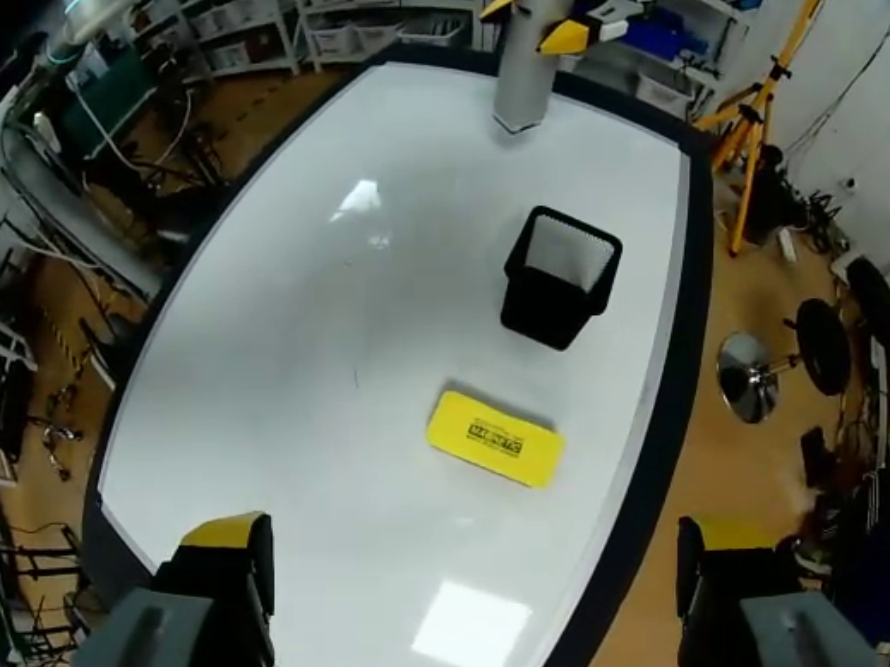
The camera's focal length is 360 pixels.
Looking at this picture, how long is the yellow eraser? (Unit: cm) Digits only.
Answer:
10.9
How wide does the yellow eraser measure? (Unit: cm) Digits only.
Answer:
4.6
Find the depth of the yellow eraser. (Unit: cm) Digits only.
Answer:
28.8
